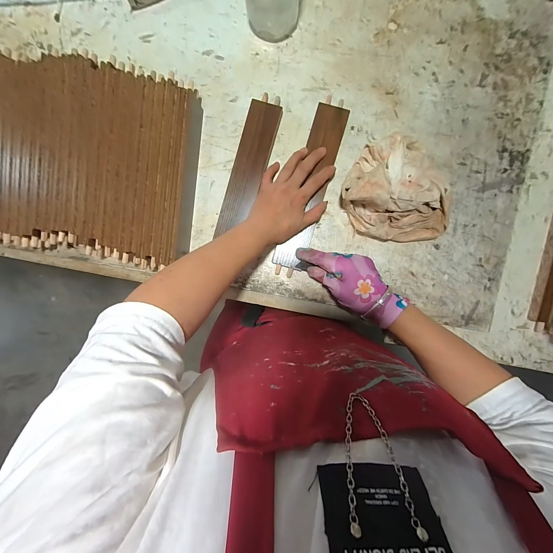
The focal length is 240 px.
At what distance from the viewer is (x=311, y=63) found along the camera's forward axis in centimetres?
37.4

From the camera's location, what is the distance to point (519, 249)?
386 mm

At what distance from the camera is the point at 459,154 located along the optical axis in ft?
1.224

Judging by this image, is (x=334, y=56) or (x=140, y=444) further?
(x=334, y=56)

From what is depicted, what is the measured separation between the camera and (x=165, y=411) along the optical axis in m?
0.173

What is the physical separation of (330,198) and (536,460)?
36.8 centimetres

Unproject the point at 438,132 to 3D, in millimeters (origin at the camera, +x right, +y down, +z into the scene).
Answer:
(254, -227, 371)

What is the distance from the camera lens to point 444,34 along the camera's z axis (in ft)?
1.191

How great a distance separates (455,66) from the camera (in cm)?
36.5

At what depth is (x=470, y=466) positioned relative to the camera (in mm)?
161

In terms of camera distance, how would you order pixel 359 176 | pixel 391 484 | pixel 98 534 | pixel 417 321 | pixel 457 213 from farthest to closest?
pixel 457 213 > pixel 359 176 > pixel 417 321 > pixel 391 484 > pixel 98 534

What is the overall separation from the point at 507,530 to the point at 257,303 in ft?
1.105

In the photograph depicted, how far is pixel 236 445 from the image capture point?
147 millimetres

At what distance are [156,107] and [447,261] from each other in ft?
1.665

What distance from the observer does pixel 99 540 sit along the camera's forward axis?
113mm

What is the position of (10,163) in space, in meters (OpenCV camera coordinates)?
(-0.400, -0.169, 0.354)

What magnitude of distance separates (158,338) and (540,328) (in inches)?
22.43

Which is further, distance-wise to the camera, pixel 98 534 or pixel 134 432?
pixel 134 432

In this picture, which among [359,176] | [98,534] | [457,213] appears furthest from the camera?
[457,213]

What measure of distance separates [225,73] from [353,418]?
1.643ft

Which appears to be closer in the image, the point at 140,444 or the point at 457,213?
the point at 140,444

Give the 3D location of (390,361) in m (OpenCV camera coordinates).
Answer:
(0.113, 0.085, 0.235)

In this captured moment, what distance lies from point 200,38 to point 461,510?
62.3cm
